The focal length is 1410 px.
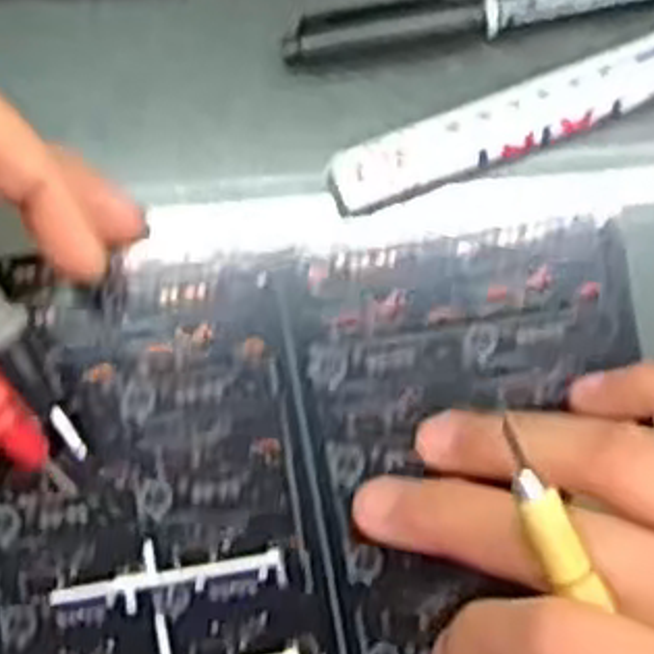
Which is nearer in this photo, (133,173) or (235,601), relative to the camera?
(235,601)

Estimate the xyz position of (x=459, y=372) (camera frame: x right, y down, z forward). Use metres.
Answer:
(0.032, 0.011, 0.343)

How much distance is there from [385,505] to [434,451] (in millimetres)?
19

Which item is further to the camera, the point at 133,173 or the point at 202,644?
the point at 133,173

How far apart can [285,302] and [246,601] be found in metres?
0.073

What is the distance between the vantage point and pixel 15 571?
33.3cm

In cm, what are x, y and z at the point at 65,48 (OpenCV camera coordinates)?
(-6.6, -7.0, 35.9)

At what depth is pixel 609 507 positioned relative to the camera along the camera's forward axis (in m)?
0.301

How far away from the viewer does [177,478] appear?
337mm

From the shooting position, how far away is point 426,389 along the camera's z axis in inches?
13.48

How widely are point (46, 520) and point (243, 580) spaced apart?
0.050 m

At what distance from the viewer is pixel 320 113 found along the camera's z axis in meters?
0.363

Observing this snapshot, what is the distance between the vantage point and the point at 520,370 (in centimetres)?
34.3

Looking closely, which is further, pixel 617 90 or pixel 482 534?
pixel 617 90

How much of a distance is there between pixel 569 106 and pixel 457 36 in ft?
0.112

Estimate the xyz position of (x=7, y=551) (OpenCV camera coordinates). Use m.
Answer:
(-0.077, 0.054, 0.333)

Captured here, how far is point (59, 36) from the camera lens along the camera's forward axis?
358mm

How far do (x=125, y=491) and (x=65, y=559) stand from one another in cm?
2.2

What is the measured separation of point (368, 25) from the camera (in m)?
0.354

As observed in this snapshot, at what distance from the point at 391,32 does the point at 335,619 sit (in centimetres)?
14.5

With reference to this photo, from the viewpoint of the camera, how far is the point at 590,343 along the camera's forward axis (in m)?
0.344
